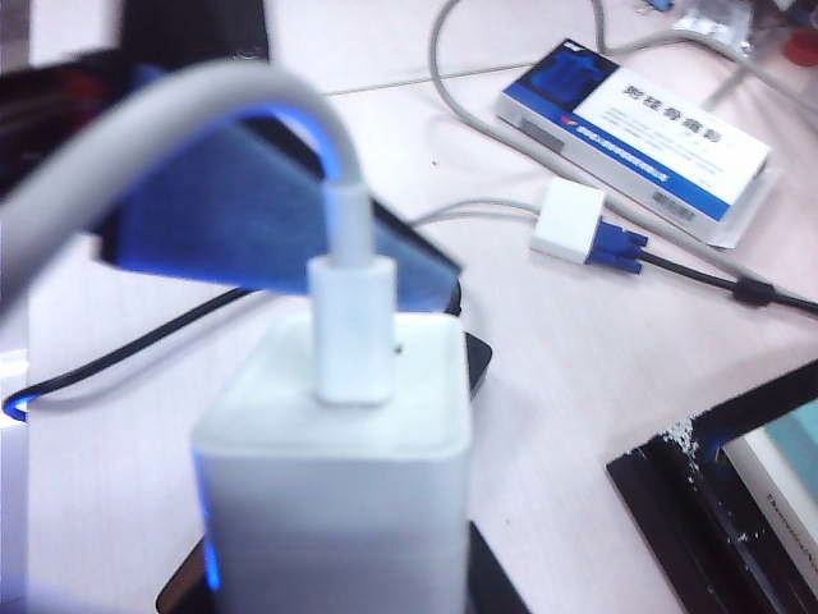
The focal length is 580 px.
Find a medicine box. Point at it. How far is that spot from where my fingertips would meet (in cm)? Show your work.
Where the fingertips would meet: at (362, 531), depth ≈ 9.6 cm
Medicine box: at (632, 122), depth ≈ 44.7 cm
Ahead = object depth − fingertip depth = 44.7 − 9.6 = 35.1 cm
Right of the fingertips ≈ 17.4 cm
Down from the fingertips ≈ -17.7 cm
Straight-line distance = √(ahead² + right² + down²) = √(35.1² + 17.4² + (-17.7)²) = 43.0 cm
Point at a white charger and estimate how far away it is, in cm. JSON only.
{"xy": [339, 473], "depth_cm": 6.8}
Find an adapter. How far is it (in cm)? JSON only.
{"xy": [575, 224], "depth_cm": 40.5}
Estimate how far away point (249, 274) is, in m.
0.12
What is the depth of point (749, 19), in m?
0.55
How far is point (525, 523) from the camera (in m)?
0.32
